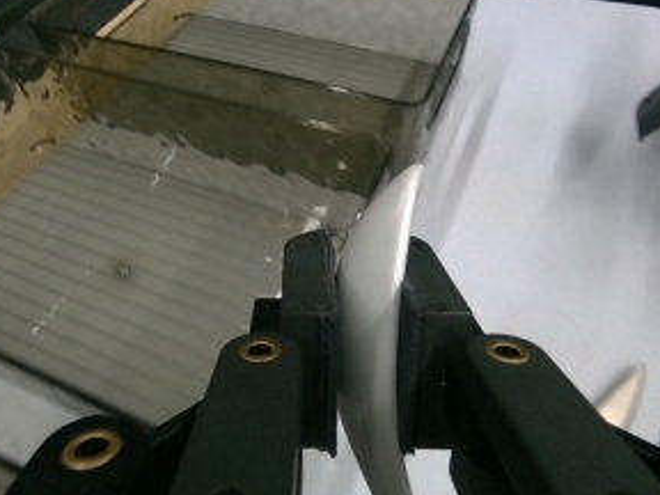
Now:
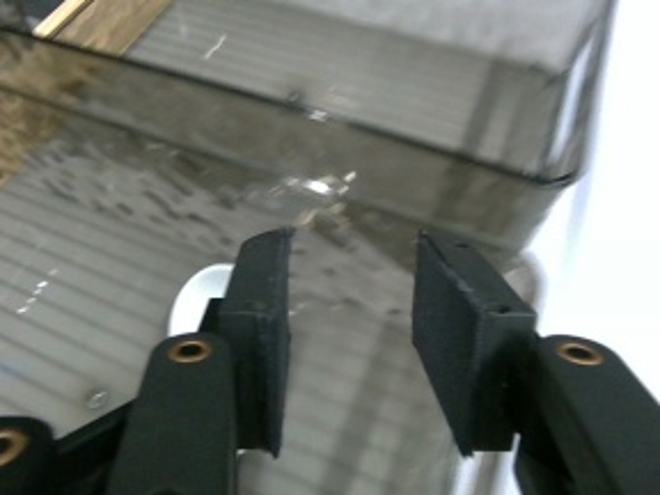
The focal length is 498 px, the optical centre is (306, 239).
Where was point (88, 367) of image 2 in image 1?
[118, 256]
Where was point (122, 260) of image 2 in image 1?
[143, 192]
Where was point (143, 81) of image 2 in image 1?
[162, 62]
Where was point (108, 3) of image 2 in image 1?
[135, 26]
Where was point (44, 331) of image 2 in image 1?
[88, 235]
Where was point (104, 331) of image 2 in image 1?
[130, 234]
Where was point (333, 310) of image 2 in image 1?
[290, 218]
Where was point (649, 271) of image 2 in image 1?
[514, 192]
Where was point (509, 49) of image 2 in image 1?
[427, 54]
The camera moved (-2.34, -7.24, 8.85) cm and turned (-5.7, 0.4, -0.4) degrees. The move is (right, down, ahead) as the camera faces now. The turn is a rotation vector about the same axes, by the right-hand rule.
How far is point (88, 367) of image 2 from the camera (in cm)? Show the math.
Match in image 1: (118, 256)
Lens distortion: small
Without the rotation = (118, 256) rotated by (5.7, -0.4, 0.4) degrees = (114, 205)
Shift in y = 205 - 367 = -162 px
Pixels from centre = 205 - 239 = -34 px
Depth = (focal length * move down - pixels from centre * move ahead) / shift = (498 * (-7.24) - (-34) * 8.85) / (-162) = (-3605.52 - (-300.9)) / (-162) = -3304.62 / (-162) = 20.4 cm
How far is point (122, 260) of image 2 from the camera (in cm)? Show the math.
Match in image 1: (143, 192)
Lens distortion: small
Without the rotation = (143, 192) rotated by (5.7, -0.4, 0.4) degrees = (137, 140)
Shift in y = 140 - 260 = -120 px
Pixels from centre = 140 - 239 = -99 px
Depth = (focal length * move down - pixels from centre * move ahead) / shift = (498 * (-7.24) - (-99) * 8.85) / (-120) = (-3605.52 - (-876.15)) / (-120) = -2729.37 / (-120) = 22.7 cm
